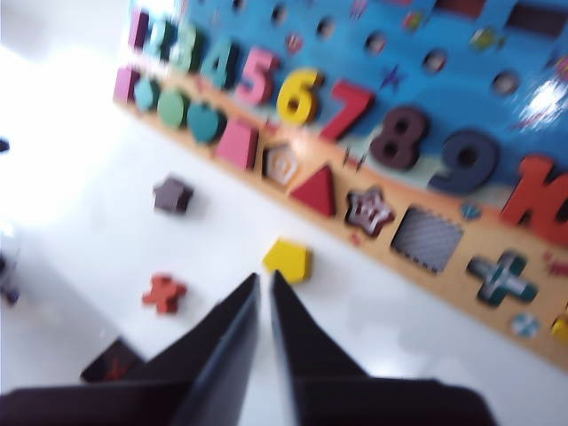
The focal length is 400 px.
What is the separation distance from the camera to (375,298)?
260 mm

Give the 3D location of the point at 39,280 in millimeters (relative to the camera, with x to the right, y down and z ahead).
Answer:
(-235, 64, 381)

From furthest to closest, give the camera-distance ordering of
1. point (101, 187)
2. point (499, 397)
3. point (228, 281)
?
point (101, 187)
point (228, 281)
point (499, 397)

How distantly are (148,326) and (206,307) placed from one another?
55 millimetres

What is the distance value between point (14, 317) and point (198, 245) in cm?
23.8

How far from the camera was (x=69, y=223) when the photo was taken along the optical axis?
1.227ft

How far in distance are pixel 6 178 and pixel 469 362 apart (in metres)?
0.449

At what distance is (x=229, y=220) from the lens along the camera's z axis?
312 millimetres

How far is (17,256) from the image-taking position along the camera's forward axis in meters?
0.394

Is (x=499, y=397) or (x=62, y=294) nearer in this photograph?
(x=499, y=397)

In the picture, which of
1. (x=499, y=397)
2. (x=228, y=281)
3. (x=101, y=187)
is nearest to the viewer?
(x=499, y=397)

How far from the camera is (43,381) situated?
38.9 centimetres

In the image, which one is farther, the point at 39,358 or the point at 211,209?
the point at 39,358

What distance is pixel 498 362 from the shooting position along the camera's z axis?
0.229m

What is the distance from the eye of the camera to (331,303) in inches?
10.69

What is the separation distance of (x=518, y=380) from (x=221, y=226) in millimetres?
217

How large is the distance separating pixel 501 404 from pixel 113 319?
0.291 metres

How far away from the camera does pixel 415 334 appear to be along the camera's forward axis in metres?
0.251

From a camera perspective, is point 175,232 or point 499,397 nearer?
point 499,397

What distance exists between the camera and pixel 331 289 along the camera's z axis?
0.891 ft

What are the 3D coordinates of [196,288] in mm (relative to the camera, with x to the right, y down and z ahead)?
(-72, 60, 315)

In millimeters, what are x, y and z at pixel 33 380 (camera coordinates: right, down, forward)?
(-249, 164, 393)

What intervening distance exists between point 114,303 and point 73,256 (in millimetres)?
66
